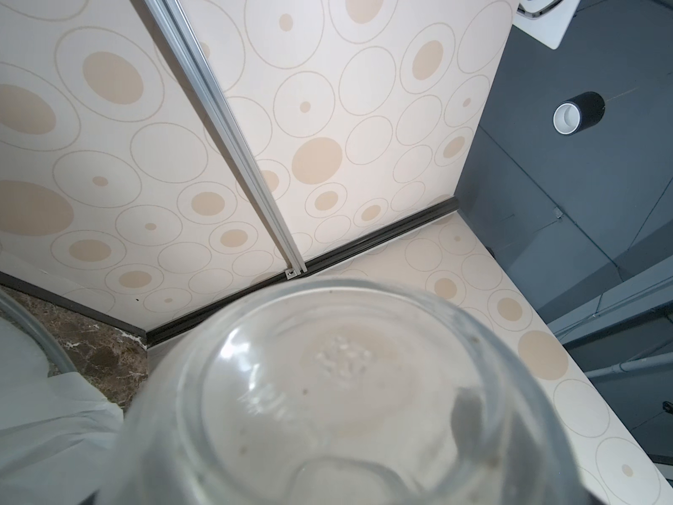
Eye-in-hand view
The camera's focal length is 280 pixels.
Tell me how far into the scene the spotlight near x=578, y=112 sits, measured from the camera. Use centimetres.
The camera is separated from the spotlight near x=578, y=112 by 154.5 centimeters.
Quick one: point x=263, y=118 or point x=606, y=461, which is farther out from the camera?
Between point x=606, y=461 and point x=263, y=118, the greater distance from the camera belongs to point x=606, y=461.
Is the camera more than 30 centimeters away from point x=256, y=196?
yes
